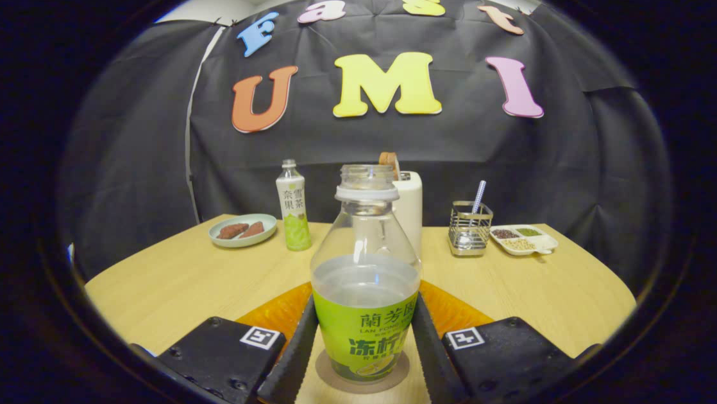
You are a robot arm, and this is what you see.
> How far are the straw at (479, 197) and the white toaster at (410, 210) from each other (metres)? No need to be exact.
0.21 metres
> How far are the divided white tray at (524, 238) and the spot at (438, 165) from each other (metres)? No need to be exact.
0.33 metres
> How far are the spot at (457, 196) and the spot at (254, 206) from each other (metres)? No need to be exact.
0.68 metres
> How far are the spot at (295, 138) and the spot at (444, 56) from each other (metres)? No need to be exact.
0.60 metres
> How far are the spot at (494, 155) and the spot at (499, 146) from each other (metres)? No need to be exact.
0.04 metres
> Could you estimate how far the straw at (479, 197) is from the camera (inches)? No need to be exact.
16 inches
